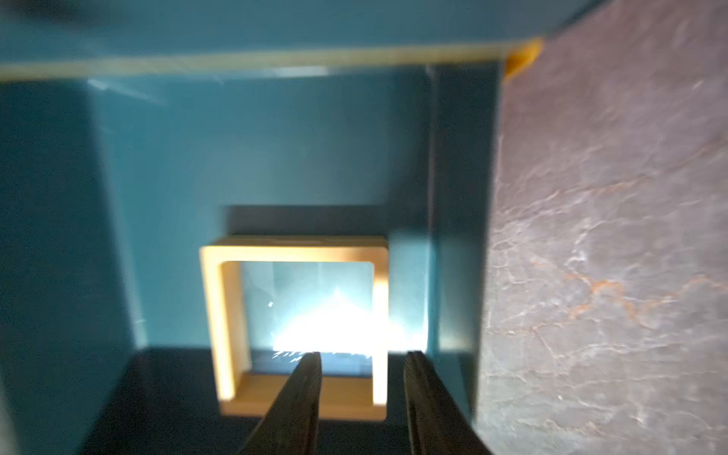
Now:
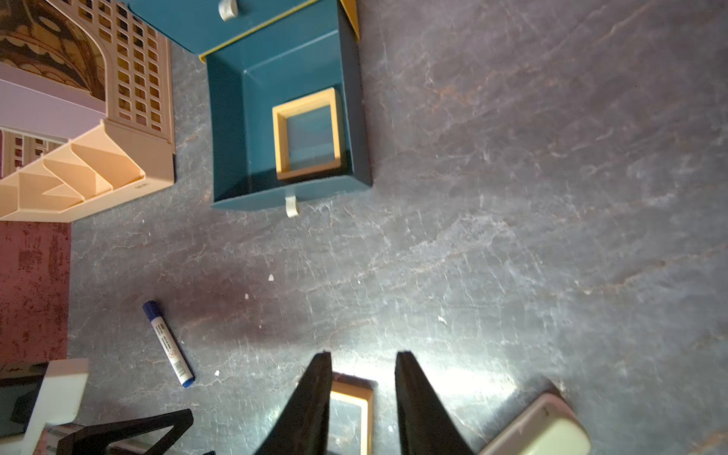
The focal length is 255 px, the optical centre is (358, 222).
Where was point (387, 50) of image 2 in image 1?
[505, 157]
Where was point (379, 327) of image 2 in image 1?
out of view
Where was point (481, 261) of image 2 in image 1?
out of view
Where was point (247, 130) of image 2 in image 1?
[120, 249]
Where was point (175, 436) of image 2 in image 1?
out of view
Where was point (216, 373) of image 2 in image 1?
out of view
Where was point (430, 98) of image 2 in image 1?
[573, 293]
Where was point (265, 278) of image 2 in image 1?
out of view
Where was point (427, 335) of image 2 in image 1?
out of view
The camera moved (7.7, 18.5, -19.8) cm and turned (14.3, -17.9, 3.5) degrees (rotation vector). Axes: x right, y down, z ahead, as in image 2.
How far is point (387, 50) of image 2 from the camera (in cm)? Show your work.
Match in image 1: (505, 157)
Lens distortion: small, but non-square pixels can throw off triangulation
Depth by eye: about 30.4 cm
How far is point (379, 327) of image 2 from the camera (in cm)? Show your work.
Match in image 1: out of view, so can't triangulate
Depth by eye: about 28.7 cm
